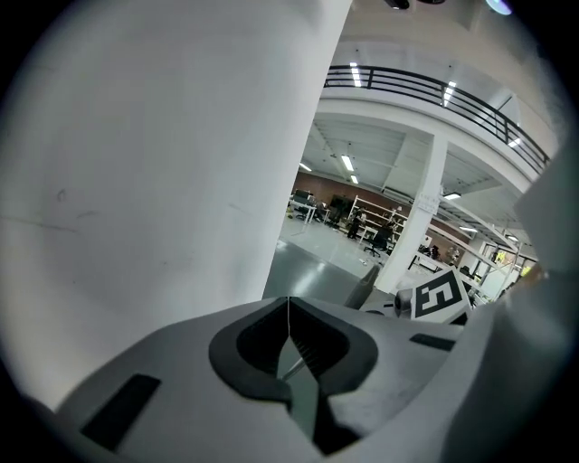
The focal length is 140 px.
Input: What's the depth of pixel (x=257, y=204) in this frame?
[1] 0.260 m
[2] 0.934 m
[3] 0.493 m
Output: [1]
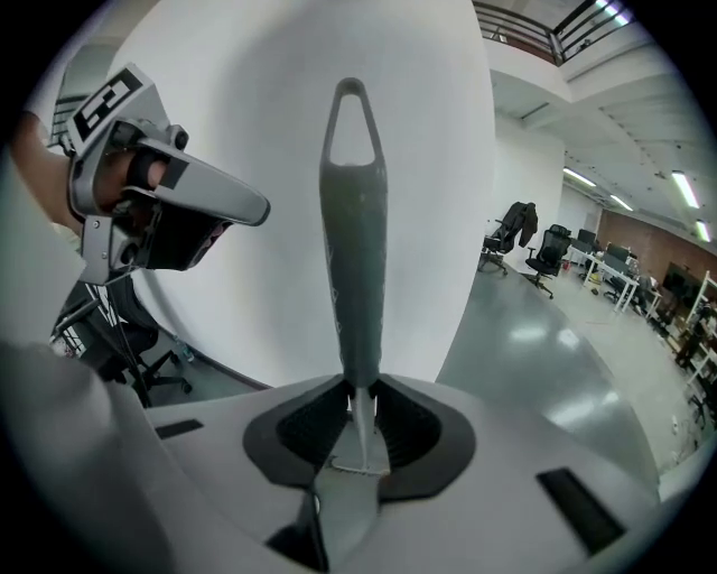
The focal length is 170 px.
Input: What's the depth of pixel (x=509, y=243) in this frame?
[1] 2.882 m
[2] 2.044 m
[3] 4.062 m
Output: [2]
